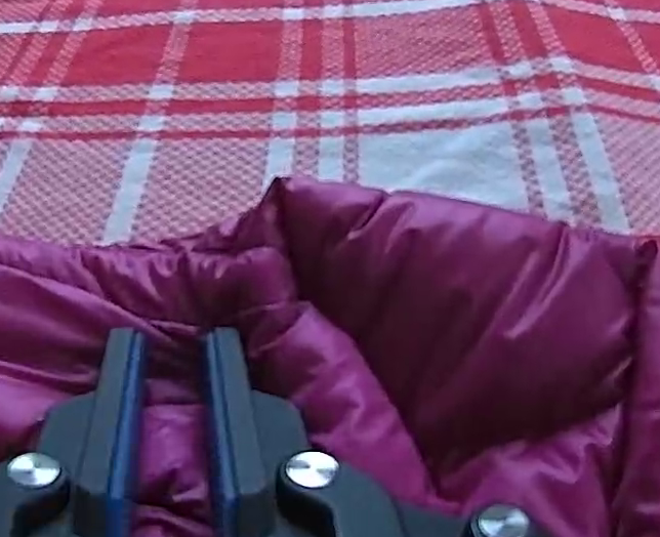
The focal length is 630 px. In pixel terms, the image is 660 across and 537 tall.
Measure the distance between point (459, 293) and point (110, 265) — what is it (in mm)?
69

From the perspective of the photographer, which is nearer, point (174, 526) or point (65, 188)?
point (174, 526)

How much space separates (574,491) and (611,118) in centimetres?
11.2

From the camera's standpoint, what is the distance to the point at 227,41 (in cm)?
19.4

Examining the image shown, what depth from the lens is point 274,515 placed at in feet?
0.25

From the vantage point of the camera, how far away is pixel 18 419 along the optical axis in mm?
97

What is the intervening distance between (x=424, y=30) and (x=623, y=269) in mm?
112

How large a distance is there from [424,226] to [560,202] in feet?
0.17

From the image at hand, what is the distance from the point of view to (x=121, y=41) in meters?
0.19

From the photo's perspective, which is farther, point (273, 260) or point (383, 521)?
point (273, 260)

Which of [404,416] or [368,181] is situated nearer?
[404,416]

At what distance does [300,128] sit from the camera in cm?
16.8

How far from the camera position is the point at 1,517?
2.50 inches

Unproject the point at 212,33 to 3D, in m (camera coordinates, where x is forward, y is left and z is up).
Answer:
(0.197, 0.037, 0.078)

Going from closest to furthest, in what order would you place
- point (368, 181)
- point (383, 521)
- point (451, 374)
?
point (383, 521) → point (451, 374) → point (368, 181)

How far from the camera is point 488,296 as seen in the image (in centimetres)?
11.6

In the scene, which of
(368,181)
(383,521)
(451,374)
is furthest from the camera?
(368,181)

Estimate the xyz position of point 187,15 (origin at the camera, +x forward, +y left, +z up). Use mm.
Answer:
(203, 48, 88)

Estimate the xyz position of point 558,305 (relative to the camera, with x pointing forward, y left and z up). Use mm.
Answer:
(114, -44, -8)

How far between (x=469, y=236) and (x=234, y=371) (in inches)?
2.05

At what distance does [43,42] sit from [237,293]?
0.456ft

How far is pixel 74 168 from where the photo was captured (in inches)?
6.31

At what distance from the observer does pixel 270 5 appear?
205 mm
